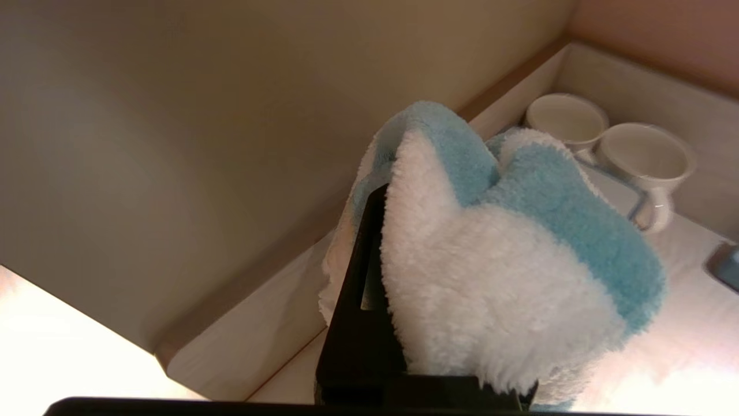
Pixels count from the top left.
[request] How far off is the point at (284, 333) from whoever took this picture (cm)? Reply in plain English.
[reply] Approximately 34 centimeters.
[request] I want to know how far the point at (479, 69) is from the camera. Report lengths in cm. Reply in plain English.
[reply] Approximately 36 centimeters.
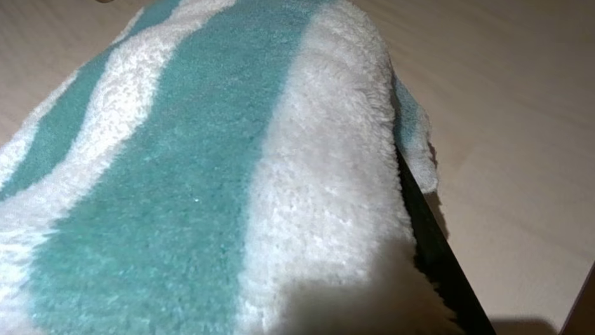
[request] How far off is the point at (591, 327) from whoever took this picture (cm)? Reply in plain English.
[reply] Approximately 16 centimeters.
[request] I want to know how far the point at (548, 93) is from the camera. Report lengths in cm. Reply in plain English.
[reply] Approximately 22 centimeters.
